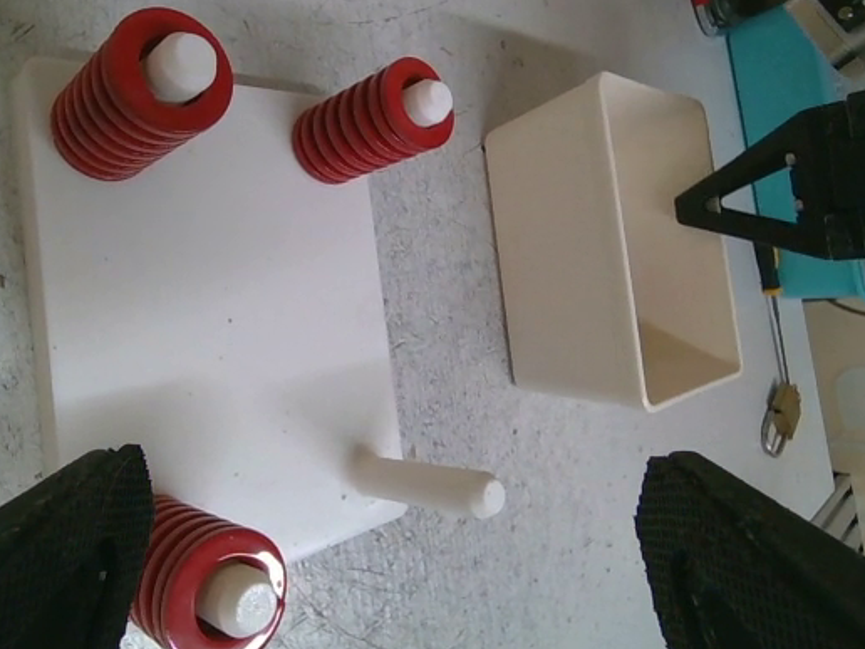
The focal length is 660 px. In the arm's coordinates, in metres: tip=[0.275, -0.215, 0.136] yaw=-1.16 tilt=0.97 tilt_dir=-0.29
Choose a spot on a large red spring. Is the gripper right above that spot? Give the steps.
Large red spring: pixel (195, 545)
Where the gripper would land: (100, 452)
Error right in the picture ~ 0.001 m
Error up in the picture ~ -0.017 m
Picture right, in the arm's axes = (cos(yaw), sin(yaw)) = (cos(-1.16), sin(-1.16)) = (0.399, -0.917)
Picture up, in the arm's axes = (-sin(yaw), cos(yaw)) = (0.917, 0.399)
Move = error right * picture right + error up * picture up = 0.001 * (0.399, -0.917) + (-0.017) * (0.917, 0.399) = (-0.015, -0.008) m
New position = tip + move = (0.275, -0.215) + (-0.015, -0.008) = (0.260, -0.223) m
Distance to move = sqrt((-0.015)**2 + (-0.008)**2) = 0.017 m
Lined up (within 0.02 m)? 0.017 < 0.02, so yes
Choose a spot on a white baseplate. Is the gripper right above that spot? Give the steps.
White baseplate: pixel (207, 301)
Where the gripper would land: (100, 452)
Error right in the picture ~ 0.024 m
Error up in the picture ~ 0.046 m
Picture right, in the arm's axes = (cos(yaw), sin(yaw)) = (cos(-1.16), sin(-1.16)) = (0.399, -0.917)
Picture up, in the arm's axes = (-sin(yaw), cos(yaw)) = (0.917, 0.399)
Move = error right * picture right + error up * picture up = 0.024 * (0.399, -0.917) + 0.046 * (0.917, 0.399) = (0.052, -0.004) m
New position = tip + move = (0.275, -0.215) + (0.052, -0.004) = (0.327, -0.219) m
Distance to move = sqrt(0.052**2 + (-0.004)**2) = 0.052 m
Lined up (within 0.02 m)? 0.052 >= 0.02, so no
